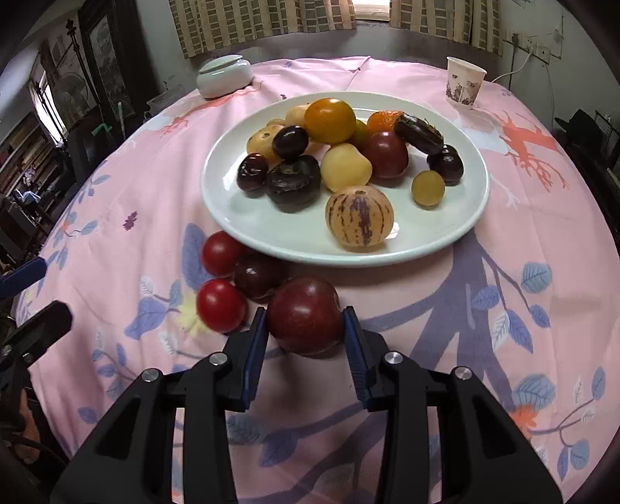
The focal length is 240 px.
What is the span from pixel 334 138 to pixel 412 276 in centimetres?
10.8

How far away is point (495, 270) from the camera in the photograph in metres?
0.129

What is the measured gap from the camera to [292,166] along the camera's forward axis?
0.174m

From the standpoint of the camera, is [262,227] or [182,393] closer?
[182,393]

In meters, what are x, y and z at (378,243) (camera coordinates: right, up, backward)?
(0.042, 0.006, -0.136)

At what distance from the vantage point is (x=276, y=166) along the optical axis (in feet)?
0.604

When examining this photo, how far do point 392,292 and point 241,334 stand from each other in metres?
0.092

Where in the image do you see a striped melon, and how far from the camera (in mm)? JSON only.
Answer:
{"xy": [358, 218], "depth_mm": 125}

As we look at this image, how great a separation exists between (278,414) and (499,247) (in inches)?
7.43

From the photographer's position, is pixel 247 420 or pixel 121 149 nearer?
pixel 247 420

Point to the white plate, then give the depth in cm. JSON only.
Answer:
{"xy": [271, 232], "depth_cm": 16.9}

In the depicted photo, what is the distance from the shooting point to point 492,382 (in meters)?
0.092

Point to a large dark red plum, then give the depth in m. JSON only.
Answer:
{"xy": [304, 316], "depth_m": 0.105}

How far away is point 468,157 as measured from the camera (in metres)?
0.169

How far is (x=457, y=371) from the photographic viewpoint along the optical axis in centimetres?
6.4

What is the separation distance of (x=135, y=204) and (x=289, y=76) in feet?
1.360

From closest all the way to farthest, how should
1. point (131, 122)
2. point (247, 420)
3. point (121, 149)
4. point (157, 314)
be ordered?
point (247, 420)
point (157, 314)
point (121, 149)
point (131, 122)

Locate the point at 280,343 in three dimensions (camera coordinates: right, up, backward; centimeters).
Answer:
(-1.3, -4.5, -11.4)

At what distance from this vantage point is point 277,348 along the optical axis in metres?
0.130

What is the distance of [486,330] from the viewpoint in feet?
0.363
